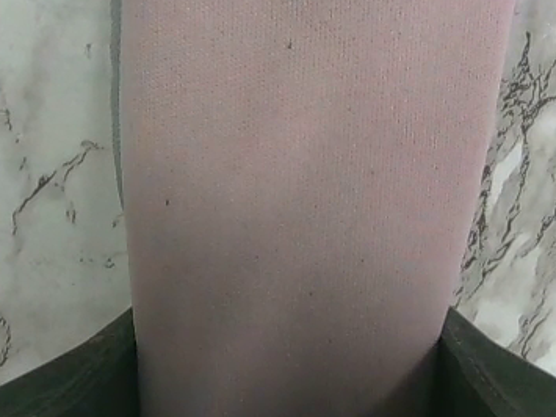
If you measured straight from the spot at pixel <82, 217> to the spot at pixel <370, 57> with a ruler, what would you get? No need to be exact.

9 centimetres

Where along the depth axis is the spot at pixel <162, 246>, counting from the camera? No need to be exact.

10 centimetres

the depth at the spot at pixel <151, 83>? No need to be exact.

10 centimetres

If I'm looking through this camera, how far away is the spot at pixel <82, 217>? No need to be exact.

16 centimetres

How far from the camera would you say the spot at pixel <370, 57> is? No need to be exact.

10 centimetres

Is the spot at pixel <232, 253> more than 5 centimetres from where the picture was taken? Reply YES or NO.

YES

